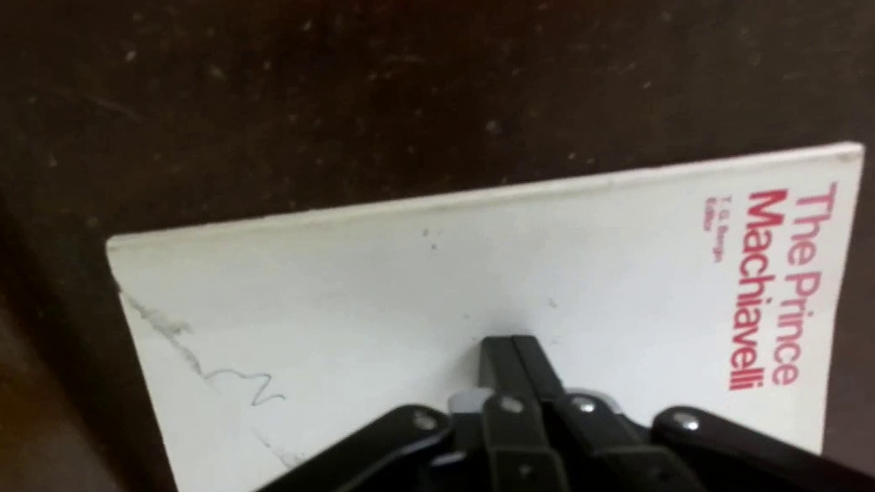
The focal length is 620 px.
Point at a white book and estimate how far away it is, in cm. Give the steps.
Pixel: (312, 315)
Edge pixels: (147, 384), (837, 296)
Size in the image = sqrt((837 - 147)^2 + (384 - 296)^2) = 696 px
True size: about 19.5 cm
Distance from the camera = focal length * true size / size in the image = 620 * 19.5 / 696 = 17.4 cm
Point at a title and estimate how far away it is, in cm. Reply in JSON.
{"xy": [765, 363], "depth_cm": 17.9}
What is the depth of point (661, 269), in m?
0.167
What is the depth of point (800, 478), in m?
0.103
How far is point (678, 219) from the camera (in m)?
0.163
